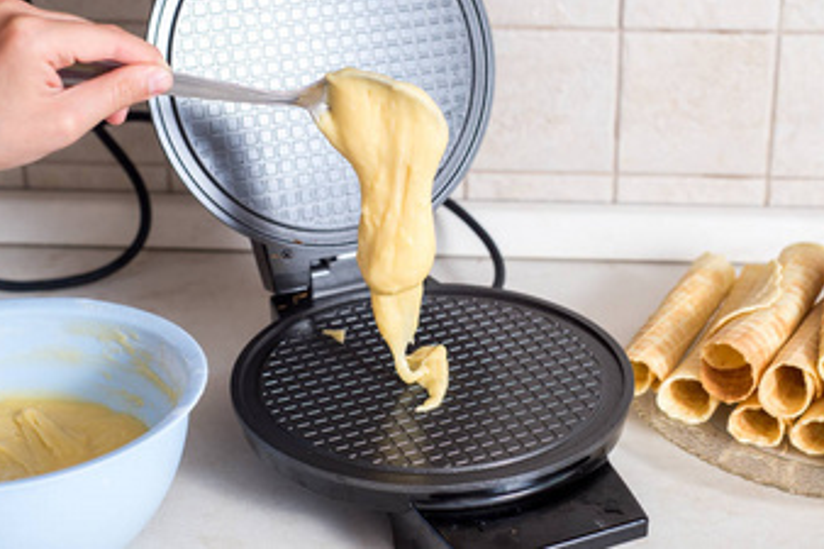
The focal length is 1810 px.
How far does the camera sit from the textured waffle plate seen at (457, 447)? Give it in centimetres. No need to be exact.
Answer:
91 cm.
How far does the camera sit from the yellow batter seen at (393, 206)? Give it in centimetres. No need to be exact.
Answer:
98 cm.
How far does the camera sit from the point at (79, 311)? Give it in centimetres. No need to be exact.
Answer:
96 cm.
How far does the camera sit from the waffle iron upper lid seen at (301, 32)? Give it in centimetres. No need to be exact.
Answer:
106 cm.
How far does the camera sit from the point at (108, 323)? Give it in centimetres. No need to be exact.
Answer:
96 cm.
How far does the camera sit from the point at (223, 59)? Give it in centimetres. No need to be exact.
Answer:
104 cm.
